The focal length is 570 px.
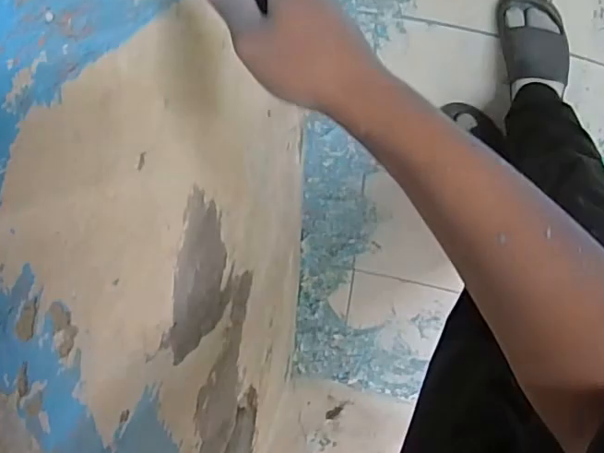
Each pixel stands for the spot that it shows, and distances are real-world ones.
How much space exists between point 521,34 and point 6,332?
921 mm

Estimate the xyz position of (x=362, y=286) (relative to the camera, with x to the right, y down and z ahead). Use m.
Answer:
(0.145, 0.138, 1.357)

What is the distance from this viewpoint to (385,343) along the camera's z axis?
1470 millimetres

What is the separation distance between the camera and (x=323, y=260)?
52.46 inches

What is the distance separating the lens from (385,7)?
3.143ft

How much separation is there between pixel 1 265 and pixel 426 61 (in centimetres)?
89.9

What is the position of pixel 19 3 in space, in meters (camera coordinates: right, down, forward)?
(-0.130, -0.117, 0.241)

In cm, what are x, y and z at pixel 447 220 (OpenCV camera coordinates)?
(7.9, -0.6, 30.2)

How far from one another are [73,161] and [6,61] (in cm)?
8.6

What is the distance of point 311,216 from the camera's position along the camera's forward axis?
1.268 meters

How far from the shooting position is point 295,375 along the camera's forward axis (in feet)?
5.237

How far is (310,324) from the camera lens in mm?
1463

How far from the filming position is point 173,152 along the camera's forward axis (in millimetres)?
468

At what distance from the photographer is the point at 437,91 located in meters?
1.026

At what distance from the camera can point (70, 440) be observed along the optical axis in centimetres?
34.9
